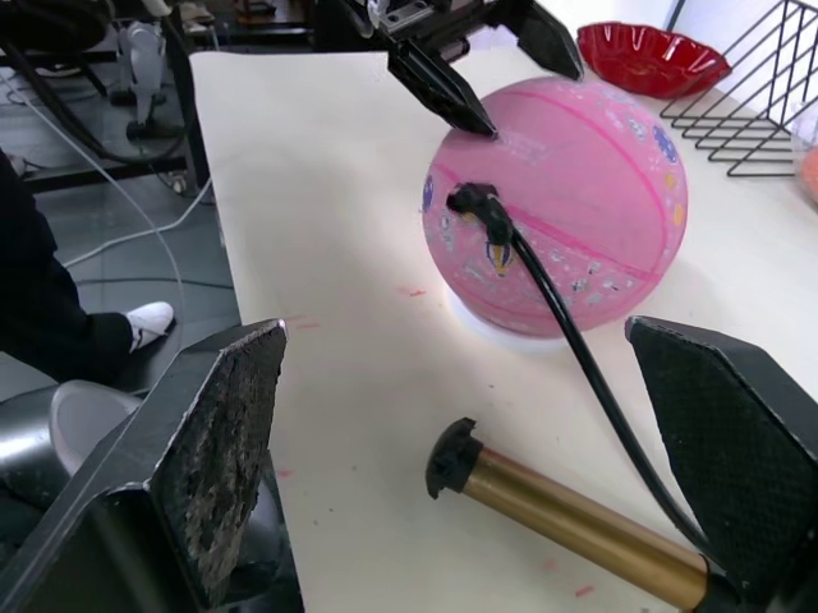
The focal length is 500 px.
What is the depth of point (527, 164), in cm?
27.3
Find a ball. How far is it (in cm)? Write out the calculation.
Location: (583, 166)
Edges: (460, 298), (650, 115)
Size in pixels = sqrt((650 - 460)^2 + (298 - 115)^2) = 264 px
Real size: about 15.4 cm
Distance = focal length * real size / size in pixels = 500 * 15.4 / 264 = 29.2 cm
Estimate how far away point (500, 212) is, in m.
0.26
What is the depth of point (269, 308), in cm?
36.7
